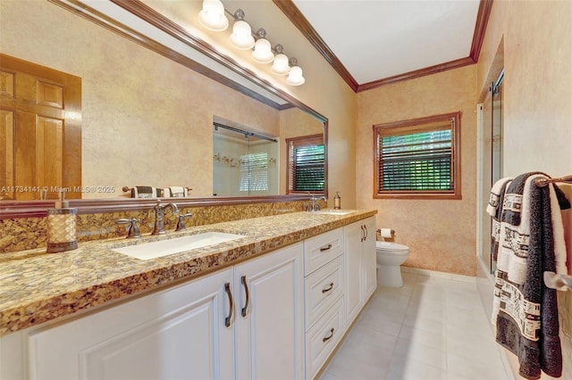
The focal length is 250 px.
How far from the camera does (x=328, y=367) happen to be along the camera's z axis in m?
1.47

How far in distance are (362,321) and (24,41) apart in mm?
2404

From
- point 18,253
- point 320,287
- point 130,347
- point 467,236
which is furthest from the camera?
point 467,236

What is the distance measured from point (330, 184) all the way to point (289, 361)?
181 cm

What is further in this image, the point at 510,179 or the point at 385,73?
the point at 385,73

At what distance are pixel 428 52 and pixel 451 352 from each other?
2746 millimetres

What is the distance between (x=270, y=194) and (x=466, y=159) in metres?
2.29

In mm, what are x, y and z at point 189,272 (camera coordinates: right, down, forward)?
(-264, 227, 677)

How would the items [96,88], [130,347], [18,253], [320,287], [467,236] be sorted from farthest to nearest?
[467,236], [320,287], [96,88], [18,253], [130,347]

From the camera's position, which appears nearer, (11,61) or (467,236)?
(11,61)

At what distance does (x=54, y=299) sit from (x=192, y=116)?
1.04m

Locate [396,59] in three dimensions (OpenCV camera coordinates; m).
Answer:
(1.22, -1.45, 2.74)

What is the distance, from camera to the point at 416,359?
1.54 metres

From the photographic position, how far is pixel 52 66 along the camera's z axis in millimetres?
833

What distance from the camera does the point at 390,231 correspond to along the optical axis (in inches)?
120

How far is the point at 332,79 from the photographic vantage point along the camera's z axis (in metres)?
2.80

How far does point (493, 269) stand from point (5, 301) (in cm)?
260

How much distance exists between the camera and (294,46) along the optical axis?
2.14 metres

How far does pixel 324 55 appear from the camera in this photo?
259 cm

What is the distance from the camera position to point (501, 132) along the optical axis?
1890 millimetres

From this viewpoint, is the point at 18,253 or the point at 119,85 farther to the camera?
the point at 119,85

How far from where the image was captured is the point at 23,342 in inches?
17.0

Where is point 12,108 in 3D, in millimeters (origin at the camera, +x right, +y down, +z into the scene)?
(-828, -248, 748)
